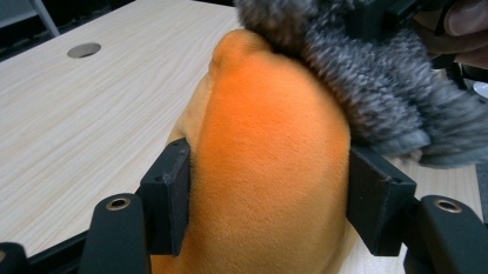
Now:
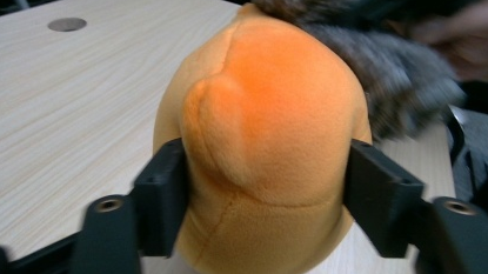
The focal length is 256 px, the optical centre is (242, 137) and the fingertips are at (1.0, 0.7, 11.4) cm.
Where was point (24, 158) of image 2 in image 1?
[49, 183]
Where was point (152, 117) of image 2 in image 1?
[162, 133]
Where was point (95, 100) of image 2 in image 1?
[110, 122]
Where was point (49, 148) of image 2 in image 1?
[71, 172]
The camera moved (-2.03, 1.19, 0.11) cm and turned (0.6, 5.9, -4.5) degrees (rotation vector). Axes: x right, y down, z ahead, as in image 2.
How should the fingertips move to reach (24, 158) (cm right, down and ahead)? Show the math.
Same point in image 1: (49, 183)
Lens distortion: small
Corrected for the turn = (49, 183) rotated by (-0.6, -5.9, 4.5) degrees = (0, 172)
Shift in x = 0 - 24 = -24 px
Pixels from centre = 0 - 242 = -242 px
Depth = (focal length * move right - pixels from centre * move ahead) / shift = (256 * (-2.03) - (-242) * 0.11) / (-24) = (-519.68 - (-26.62)) / (-24) = -493.06 / (-24) = 20.5 cm
Right of the camera ~ -17.7 cm
Down from the camera ~ 1.6 cm
From the fingertips = (right, down, depth) - fingertips = (-17.7, 1.6, 20.5) - (1.0, 0.7, 11.4) = (-18.7, 0.9, 9.1) cm
Is that point where the fingertips would close? no
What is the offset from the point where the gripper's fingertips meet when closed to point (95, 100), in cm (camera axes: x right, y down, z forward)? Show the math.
Same point in image 1: (110, 122)
Lens distortion: small
Corrected for the turn = (110, 122) rotated by (-0.6, -5.9, 4.5) degrees = (76, 112)
Shift in x = 76 - 95 = -19 px
Pixels from centre = 76 - 242 = -166 px
Depth = (focal length * move right - pixels from centre * move ahead) / shift = (256 * (-2.03) - (-166) * 0.11) / (-19) = (-519.68 - (-18.26)) / (-19) = -501.42 / (-19) = 26.4 cm
Right of the camera = (x - centre x) * depth / focal length = (95 - 242) * 26.4 / 256 = -15.2 cm
Down from the camera = (y - centre y) * depth / focal length = (100 - 137) * 26.4 / 256 = -3.8 cm
From the fingertips = (right, down, depth) - fingertips = (-15.2, -3.8, 26.4) - (1.0, 0.7, 11.4) = (-16.2, -4.5, 15.0) cm
Is that point where the fingertips would close? no
